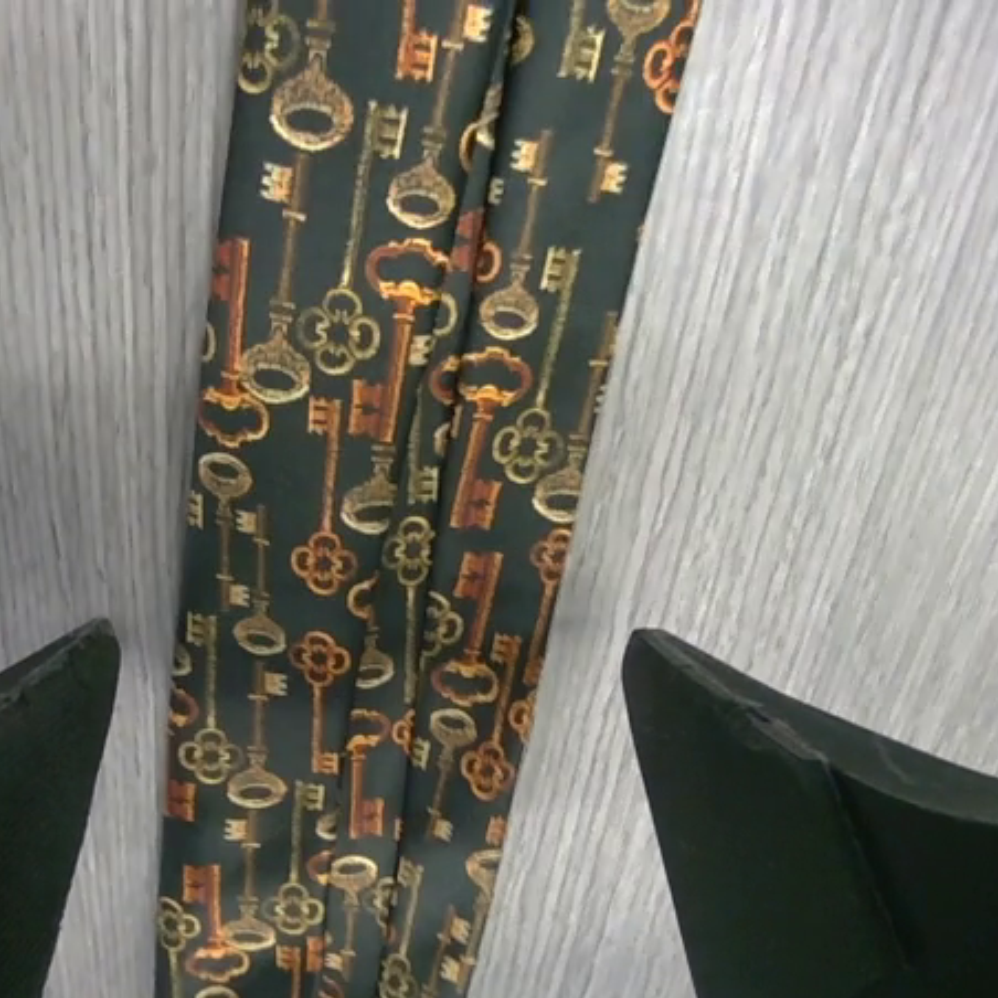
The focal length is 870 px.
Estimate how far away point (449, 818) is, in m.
0.166
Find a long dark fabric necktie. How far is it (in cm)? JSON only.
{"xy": [444, 164], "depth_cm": 11.6}
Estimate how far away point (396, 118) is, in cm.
11.3
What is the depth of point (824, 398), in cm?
14.9
